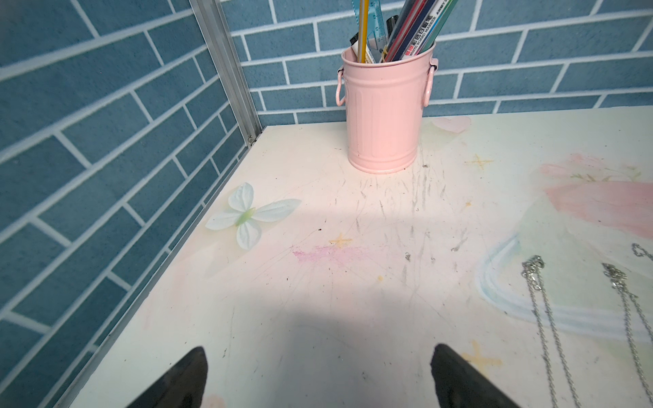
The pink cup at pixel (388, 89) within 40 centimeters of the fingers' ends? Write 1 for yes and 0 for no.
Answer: 1
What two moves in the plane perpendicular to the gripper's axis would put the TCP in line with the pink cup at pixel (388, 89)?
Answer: right: 6.8 centimeters, then up: 9.2 centimeters
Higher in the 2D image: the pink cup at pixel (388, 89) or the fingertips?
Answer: the pink cup at pixel (388, 89)
